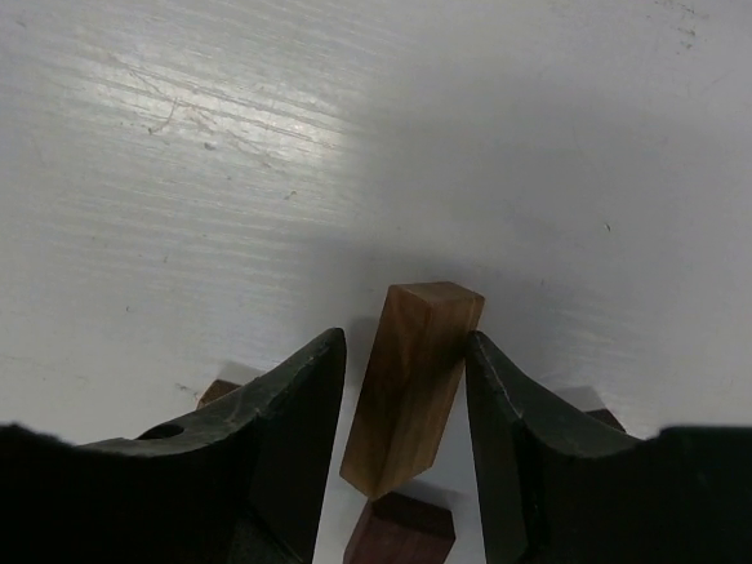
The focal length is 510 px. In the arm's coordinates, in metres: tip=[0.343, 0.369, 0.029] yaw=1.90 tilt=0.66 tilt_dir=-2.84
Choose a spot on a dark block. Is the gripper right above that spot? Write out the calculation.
Dark block: at (401, 541)
Spot straight below the gripper: (403, 343)
Error right in the image ≈ -0.001 m
Error up in the image ≈ -0.067 m
Image right, in the arm's axes = (cos(yaw), sin(yaw)) = (cos(1.90), sin(1.90)) = (-0.323, 0.946)
Image up, in the arm's axes = (-sin(yaw), cos(yaw)) = (-0.946, -0.323)
Move = error right × image right + error up × image up = -0.001 × (-0.323, 0.946) + (-0.067) × (-0.946, -0.323) = (0.064, 0.021) m
New position = tip + move = (0.343, 0.369) + (0.064, 0.021) = (0.407, 0.390) m
Length of the move = √(0.064² + 0.021²) = 0.067 m
Lined up (within 0.02 m)? 0.067 ≥ 0.02, so no
